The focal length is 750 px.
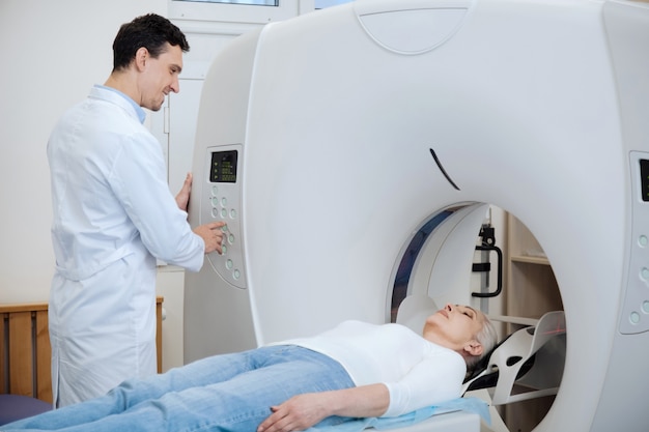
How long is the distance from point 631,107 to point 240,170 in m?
0.94

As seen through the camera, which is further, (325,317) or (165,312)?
(165,312)

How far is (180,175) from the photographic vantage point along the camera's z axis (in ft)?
9.80

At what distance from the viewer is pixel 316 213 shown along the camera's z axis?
178cm

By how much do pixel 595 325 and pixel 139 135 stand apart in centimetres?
111

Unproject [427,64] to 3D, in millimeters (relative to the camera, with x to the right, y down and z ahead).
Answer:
(217, -319, 1586)

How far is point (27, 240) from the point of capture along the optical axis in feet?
8.99

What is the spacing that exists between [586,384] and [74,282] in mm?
1198

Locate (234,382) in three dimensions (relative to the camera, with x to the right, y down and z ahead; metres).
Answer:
(-0.17, 0.32, 1.45)

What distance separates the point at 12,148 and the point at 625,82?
214 centimetres

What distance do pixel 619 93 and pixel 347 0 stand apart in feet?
7.00

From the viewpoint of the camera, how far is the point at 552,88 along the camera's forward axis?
4.69 feet

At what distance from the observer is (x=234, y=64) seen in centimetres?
197

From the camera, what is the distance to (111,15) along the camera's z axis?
9.20ft

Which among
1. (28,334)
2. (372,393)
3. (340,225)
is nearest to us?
(372,393)

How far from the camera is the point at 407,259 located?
190 cm

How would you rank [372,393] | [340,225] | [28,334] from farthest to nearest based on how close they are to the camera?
[28,334]
[340,225]
[372,393]

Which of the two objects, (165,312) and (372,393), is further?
(165,312)

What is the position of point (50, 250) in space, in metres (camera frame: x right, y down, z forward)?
(-1.01, 0.13, 2.77)

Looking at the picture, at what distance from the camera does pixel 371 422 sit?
1451mm

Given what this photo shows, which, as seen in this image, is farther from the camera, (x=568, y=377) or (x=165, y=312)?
(x=165, y=312)

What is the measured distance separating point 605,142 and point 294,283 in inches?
30.9

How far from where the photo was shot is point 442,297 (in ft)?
6.97
